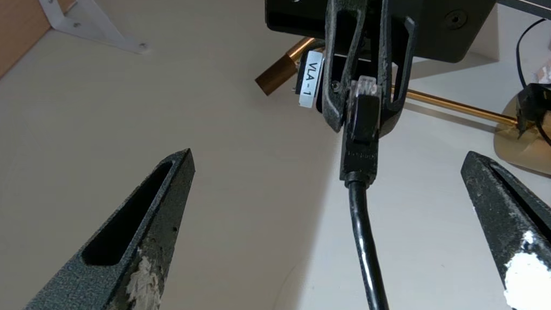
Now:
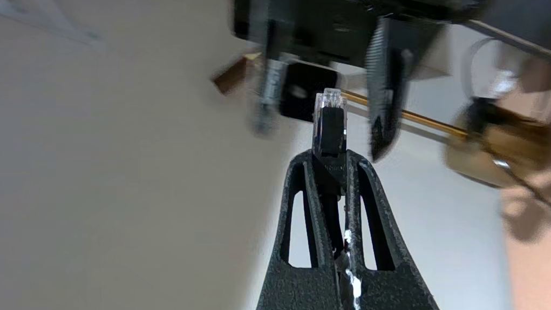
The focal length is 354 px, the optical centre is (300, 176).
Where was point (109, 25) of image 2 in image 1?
[157, 33]
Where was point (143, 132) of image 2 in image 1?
[194, 135]
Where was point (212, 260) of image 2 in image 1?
[265, 257]
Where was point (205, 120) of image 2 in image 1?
[251, 120]
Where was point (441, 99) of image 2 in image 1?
[488, 87]
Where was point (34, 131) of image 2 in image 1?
[96, 138]
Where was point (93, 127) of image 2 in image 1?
[148, 132]
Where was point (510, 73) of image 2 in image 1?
out of view
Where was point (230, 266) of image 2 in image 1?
[282, 263]
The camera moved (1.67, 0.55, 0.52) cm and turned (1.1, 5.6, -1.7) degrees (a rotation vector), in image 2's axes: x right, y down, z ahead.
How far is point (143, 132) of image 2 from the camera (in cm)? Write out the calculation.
Same point in image 1: (194, 135)
Lens distortion: small
Without the rotation = (194, 135) rotated by (-1.1, -5.6, 1.7) degrees = (157, 137)
Parallax in x = 157 - 143 = 14 px
Pixels from centre = 157 - 300 = -143 px
Depth = (focal length * move right - pixels from centre * move ahead) / parallax = (354 * 1.67 - (-143) * 0.52) / 14 = (591.18 - (-74.36)) / 14 = 665.54 / 14 = 47.5 cm
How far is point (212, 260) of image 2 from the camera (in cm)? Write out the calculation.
Same point in image 1: (265, 257)
Lens distortion: small
Without the rotation = (265, 257) rotated by (-1.1, -5.6, 1.7) degrees = (227, 264)
Parallax in x = 227 - 212 = 15 px
Pixels from centre = 227 - 300 = -73 px
Depth = (focal length * move right - pixels from centre * move ahead) / parallax = (354 * 1.67 - (-73) * 0.52) / 15 = (591.18 - (-37.96)) / 15 = 629.14 / 15 = 41.9 cm
